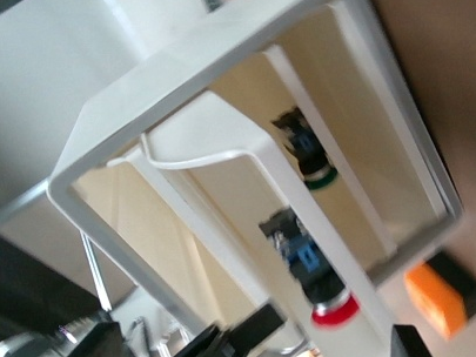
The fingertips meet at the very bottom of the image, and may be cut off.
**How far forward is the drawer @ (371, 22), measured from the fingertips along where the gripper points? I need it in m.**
0.227 m.

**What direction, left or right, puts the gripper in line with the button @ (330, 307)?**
Right.

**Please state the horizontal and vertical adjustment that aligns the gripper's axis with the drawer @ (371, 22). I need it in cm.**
8.2 cm right and 17.0 cm up.

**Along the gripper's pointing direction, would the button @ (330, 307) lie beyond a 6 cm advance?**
Yes.

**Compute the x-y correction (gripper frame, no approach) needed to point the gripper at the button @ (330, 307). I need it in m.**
0.041 m right and 0.037 m down.

